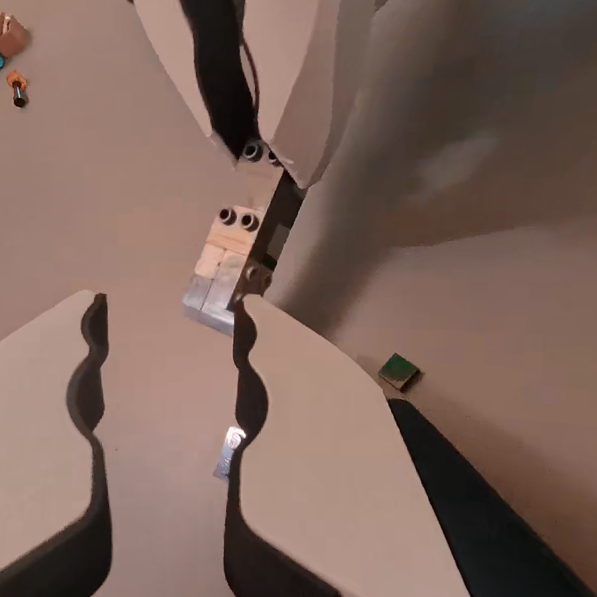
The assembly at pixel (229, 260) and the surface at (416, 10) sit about 12 centimetres from each other.
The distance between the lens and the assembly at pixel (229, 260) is 15 centimetres.
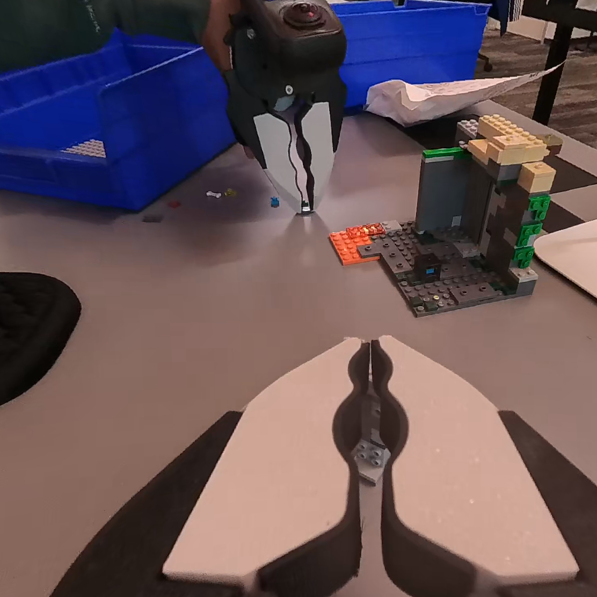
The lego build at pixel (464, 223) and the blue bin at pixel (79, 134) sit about 49 centimetres from each other.
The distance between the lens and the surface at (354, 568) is 7 centimetres.
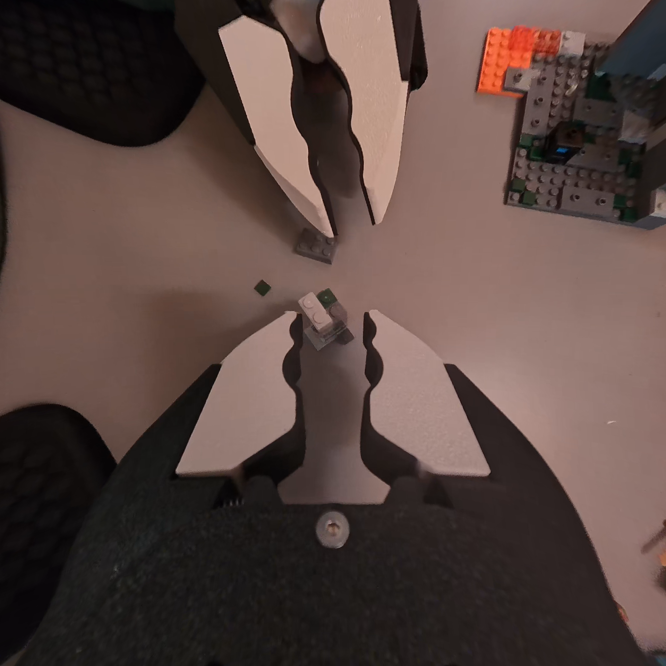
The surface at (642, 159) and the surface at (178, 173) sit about 32 centimetres from each other.
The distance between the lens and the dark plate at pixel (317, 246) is 18 centimetres.
